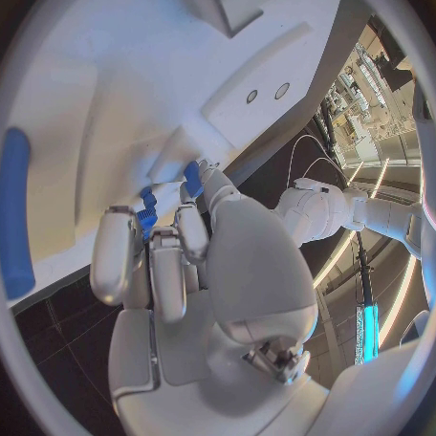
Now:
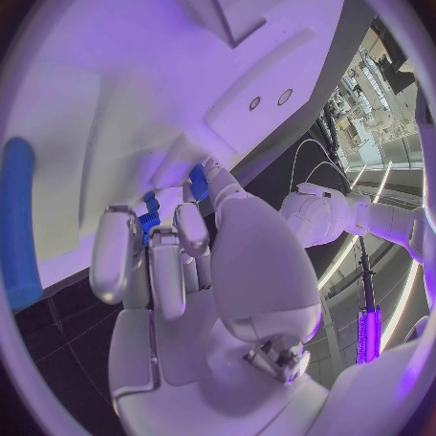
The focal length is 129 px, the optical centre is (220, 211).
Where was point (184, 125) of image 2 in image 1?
[180, 118]
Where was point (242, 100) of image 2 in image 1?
[239, 93]
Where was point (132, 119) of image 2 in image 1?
[129, 112]
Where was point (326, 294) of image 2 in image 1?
[324, 289]
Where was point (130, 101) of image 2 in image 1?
[127, 93]
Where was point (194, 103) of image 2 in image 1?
[191, 96]
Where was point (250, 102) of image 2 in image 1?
[248, 95]
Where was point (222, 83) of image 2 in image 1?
[219, 76]
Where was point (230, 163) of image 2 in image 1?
[228, 158]
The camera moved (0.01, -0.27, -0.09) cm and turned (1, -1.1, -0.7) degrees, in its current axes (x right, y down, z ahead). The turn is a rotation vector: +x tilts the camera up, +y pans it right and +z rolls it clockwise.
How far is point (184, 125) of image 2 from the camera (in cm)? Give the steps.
Match in image 1: (180, 118)
Lens distortion: too large to triangulate
Depth by eye ≈ 8.5 cm
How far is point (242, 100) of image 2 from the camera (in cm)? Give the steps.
Match in image 1: (239, 93)
Lens distortion: too large to triangulate
Depth by eye ≈ 8.8 cm
